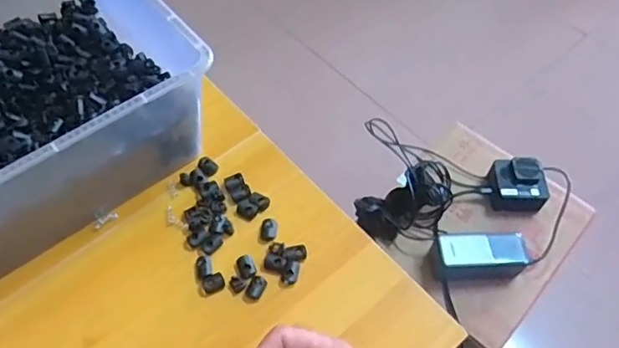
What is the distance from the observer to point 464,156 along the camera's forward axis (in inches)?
35.67

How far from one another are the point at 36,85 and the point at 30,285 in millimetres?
230

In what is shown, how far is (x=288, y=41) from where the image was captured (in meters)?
1.33

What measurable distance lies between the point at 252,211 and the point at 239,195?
0.078ft

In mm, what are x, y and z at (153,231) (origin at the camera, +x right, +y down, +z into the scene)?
(-154, 56, 517)

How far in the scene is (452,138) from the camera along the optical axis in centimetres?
97.8

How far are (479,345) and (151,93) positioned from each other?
22.01 inches

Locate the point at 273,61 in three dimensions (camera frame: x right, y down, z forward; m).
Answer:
(-0.091, -0.288, 1.345)

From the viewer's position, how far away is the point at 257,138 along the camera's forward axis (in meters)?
0.58

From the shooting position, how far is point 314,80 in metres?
1.31

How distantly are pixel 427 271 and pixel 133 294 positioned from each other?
1.463 ft

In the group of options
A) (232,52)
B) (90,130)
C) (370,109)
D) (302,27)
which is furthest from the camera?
(302,27)

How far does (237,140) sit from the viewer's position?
1.896 feet

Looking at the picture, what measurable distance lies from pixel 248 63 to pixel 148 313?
3.186 feet

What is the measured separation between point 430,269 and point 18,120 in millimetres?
573

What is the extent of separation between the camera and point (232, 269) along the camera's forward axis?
49.1 cm

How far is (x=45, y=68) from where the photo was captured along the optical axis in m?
0.59

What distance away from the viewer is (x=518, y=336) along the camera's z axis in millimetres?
2088

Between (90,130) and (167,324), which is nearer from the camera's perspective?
(90,130)

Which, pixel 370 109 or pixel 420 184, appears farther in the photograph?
pixel 370 109

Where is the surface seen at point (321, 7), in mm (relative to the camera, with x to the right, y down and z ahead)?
(54, -737, 2334)

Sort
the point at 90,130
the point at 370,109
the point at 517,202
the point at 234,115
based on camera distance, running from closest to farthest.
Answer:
1. the point at 90,130
2. the point at 234,115
3. the point at 517,202
4. the point at 370,109

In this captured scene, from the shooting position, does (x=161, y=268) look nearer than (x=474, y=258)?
Yes
